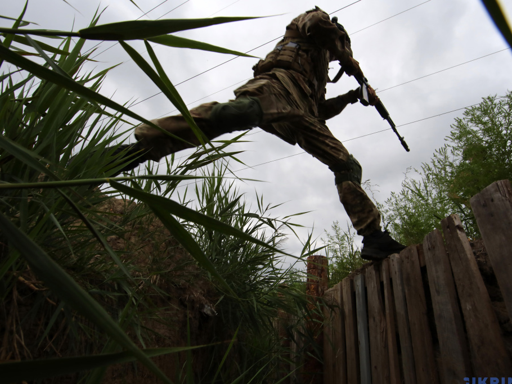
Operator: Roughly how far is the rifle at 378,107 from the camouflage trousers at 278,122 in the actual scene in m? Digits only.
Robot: 1.17
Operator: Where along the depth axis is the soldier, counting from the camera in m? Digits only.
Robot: 2.18
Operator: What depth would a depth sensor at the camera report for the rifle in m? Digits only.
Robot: 3.04
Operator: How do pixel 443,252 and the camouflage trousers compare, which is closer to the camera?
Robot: pixel 443,252
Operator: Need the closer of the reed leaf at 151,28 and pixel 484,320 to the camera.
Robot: reed leaf at 151,28
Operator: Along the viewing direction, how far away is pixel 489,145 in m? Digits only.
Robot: 2.02
